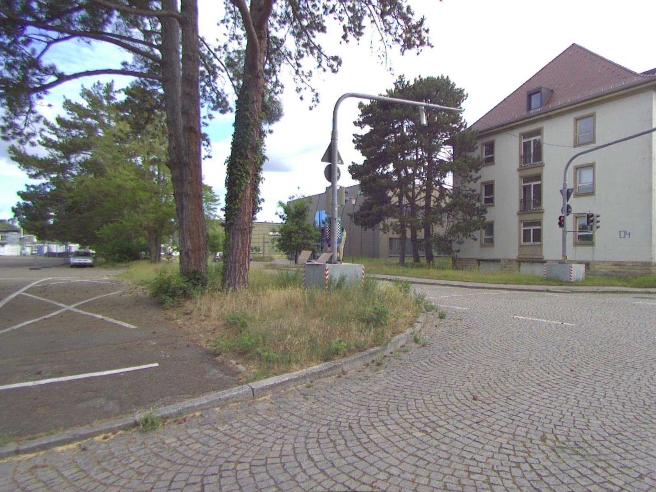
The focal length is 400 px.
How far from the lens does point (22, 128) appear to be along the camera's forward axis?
41.2 feet

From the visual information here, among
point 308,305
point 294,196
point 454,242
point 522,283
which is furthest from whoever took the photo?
point 294,196

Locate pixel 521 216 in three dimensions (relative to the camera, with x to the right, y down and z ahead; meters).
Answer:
(15.90, -2.35, 32.16)

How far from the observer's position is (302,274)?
13.2 meters

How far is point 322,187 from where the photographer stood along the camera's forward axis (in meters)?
12.9

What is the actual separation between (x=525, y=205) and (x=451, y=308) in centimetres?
2743

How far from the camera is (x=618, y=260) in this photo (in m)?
25.9

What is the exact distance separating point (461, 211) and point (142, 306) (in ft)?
93.1

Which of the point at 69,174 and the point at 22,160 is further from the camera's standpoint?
the point at 22,160

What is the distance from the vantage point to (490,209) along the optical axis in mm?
34881

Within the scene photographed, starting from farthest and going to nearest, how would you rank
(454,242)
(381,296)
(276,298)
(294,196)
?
(294,196)
(454,242)
(381,296)
(276,298)

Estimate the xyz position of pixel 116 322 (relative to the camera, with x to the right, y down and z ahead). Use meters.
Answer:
(-3.89, 1.35, 7.71)

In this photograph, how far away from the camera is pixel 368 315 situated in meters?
7.54

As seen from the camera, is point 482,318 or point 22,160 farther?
point 22,160

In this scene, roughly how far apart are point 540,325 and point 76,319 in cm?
913

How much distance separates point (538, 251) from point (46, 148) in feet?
158

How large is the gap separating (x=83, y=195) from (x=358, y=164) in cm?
2470

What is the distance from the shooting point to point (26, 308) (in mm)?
9186

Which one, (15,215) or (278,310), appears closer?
(278,310)

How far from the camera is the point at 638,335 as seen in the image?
6974mm

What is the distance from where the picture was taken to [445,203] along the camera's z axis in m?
31.3

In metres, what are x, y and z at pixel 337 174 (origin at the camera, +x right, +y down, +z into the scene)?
(0.33, -2.24, 13.09)

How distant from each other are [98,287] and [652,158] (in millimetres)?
31189
